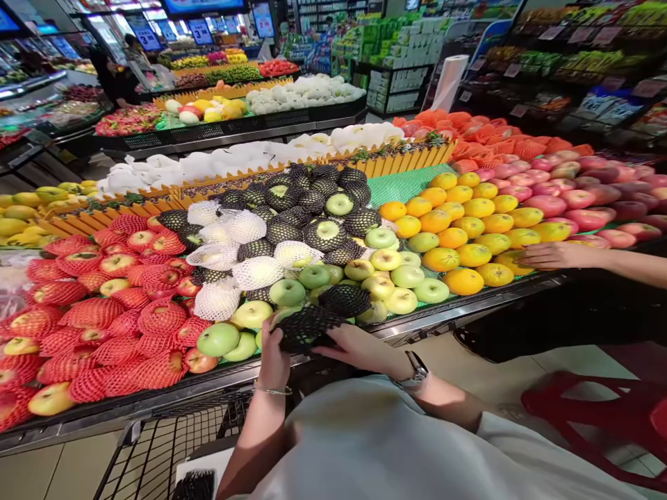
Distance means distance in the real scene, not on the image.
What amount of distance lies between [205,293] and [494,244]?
726 millimetres

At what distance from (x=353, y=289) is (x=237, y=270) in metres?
0.255

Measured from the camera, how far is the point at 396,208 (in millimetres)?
690

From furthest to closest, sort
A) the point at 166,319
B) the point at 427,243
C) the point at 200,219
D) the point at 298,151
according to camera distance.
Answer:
1. the point at 298,151
2. the point at 427,243
3. the point at 200,219
4. the point at 166,319

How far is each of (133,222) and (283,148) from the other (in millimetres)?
636

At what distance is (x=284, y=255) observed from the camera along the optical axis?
49.0 centimetres

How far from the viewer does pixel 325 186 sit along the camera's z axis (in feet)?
2.151

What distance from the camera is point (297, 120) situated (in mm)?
2198

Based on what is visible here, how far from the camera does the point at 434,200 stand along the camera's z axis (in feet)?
2.380

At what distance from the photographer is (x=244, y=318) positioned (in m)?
0.449

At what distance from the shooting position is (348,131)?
1.096 metres

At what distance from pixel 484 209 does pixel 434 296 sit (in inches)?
16.21

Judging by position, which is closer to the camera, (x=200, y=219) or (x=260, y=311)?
(x=260, y=311)

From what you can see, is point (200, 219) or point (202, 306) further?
point (200, 219)

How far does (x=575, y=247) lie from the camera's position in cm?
48.3

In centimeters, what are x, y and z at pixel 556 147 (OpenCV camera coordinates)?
(99.3, -60.8, 106.2)

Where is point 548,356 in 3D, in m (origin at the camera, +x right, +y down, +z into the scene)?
(1.271, 0.841, 1.373)

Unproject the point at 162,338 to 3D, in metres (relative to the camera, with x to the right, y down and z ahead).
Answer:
(-0.364, 0.250, 0.436)

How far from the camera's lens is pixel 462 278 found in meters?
0.544

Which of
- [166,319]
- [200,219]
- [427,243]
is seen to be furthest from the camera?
[427,243]

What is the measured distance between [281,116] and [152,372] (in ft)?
8.597

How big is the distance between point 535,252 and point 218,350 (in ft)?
2.400
